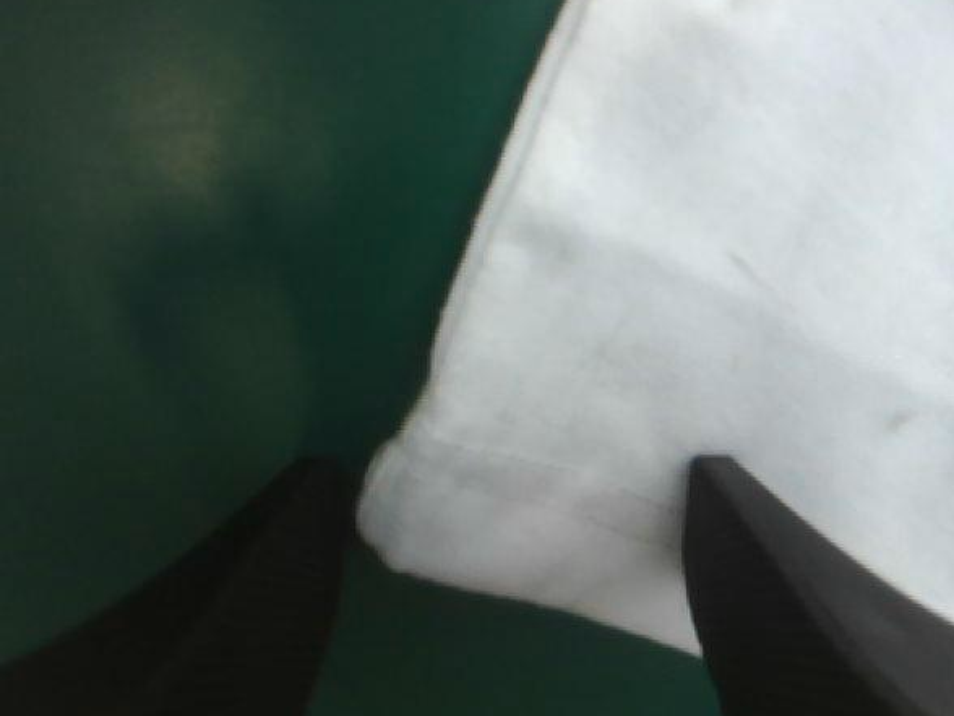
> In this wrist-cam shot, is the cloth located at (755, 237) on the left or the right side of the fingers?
Right.
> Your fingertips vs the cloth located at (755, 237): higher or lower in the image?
Lower.
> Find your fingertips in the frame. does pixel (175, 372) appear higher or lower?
Higher.
